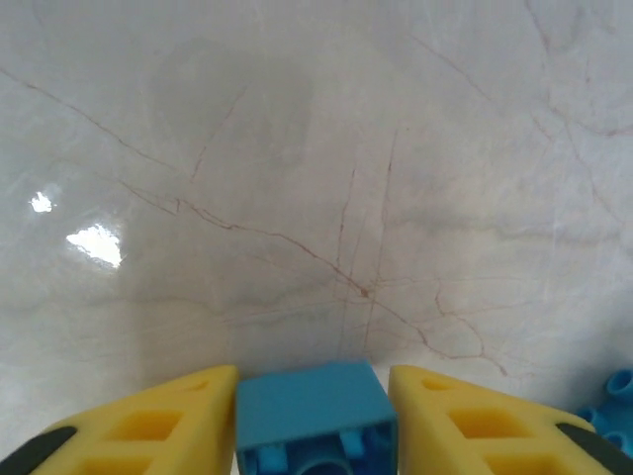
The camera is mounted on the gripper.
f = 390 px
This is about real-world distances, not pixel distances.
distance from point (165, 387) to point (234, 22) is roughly 2.8 in
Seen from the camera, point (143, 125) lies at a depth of 2.9 in.
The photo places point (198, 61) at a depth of 2.8 in.
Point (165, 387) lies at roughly 3.0 in from the camera.
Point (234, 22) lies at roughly 2.8 in from the camera.
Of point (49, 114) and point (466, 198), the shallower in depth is point (49, 114).
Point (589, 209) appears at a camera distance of 3.8 in.
